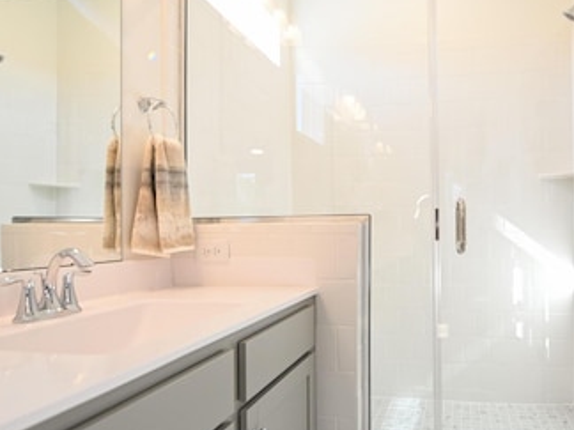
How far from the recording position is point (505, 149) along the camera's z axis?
1.99m

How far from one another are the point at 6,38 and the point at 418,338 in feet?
5.86

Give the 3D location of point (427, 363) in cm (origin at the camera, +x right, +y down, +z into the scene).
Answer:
(65, 68, 191)

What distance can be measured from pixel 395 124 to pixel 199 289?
1.32 metres

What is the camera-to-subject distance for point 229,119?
224 cm

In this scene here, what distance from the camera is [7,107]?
51.4 inches

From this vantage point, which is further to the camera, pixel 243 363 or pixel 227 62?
pixel 227 62

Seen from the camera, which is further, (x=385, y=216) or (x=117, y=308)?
(x=385, y=216)

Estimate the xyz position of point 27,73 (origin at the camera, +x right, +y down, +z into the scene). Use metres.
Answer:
(-0.65, -0.36, 1.37)

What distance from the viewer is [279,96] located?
8.20 feet

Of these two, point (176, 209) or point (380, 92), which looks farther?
point (380, 92)

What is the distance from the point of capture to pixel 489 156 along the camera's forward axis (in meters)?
2.00

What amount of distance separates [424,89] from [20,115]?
177 centimetres

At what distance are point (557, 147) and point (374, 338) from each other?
1244 mm

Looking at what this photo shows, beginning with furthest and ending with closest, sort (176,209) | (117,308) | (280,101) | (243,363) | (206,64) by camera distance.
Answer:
(280,101)
(206,64)
(176,209)
(117,308)
(243,363)

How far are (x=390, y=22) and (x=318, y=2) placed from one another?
0.39 metres

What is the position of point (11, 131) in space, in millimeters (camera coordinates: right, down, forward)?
(-661, -203, 1316)

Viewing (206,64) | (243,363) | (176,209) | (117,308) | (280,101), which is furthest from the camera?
(280,101)

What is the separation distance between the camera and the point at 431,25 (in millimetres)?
1900

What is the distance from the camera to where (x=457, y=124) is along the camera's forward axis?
80.6 inches

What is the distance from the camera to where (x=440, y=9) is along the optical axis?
1980 mm

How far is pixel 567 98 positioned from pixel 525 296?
3.16ft

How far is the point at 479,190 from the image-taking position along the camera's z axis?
1.98m
